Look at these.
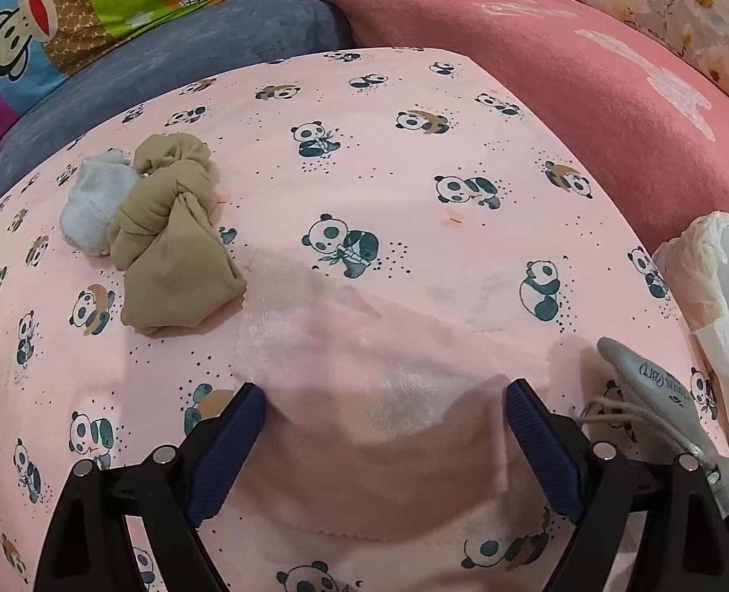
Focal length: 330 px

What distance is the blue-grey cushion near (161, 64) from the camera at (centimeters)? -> around 33.4 cm
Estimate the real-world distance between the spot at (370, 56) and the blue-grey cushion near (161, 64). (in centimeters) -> around 34.1 cm
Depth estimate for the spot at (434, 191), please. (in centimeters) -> around 16.4 cm
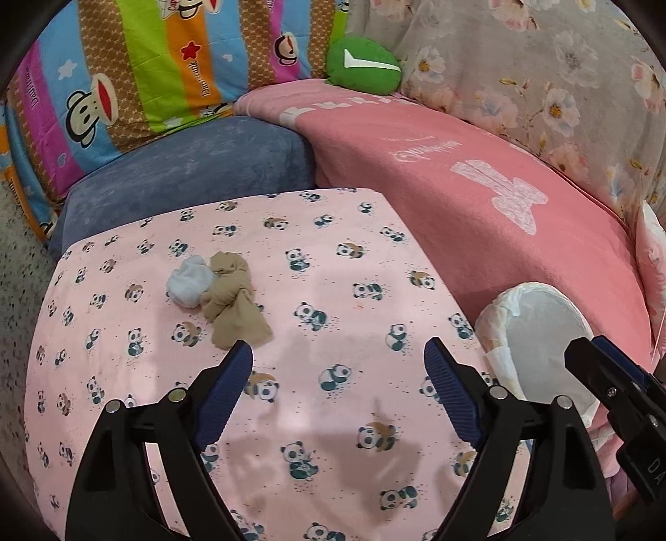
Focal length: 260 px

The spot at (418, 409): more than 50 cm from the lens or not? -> no
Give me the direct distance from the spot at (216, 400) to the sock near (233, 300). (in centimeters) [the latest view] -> around 18.4 cm
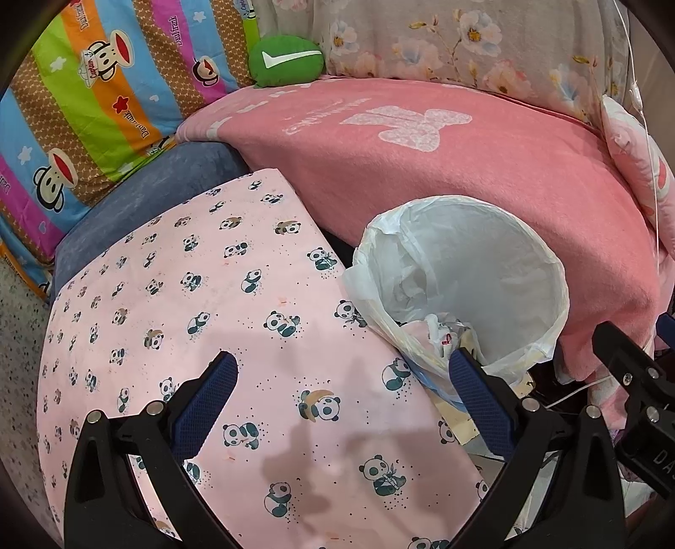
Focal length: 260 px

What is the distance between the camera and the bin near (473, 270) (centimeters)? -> around 38.4 cm
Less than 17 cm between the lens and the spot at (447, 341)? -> no
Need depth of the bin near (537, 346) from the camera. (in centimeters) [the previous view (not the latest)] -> around 36.5 cm
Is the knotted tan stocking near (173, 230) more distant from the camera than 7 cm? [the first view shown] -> yes
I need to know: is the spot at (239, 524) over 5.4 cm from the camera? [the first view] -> yes
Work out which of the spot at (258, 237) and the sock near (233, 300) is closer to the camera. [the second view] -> the sock near (233, 300)
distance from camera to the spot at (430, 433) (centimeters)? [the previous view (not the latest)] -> around 19.6 cm
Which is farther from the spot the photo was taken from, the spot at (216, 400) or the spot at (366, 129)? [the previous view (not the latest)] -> the spot at (366, 129)
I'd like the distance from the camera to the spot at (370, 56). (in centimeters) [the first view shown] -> around 25.4 cm
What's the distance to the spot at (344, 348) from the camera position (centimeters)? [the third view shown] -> around 22.5 cm
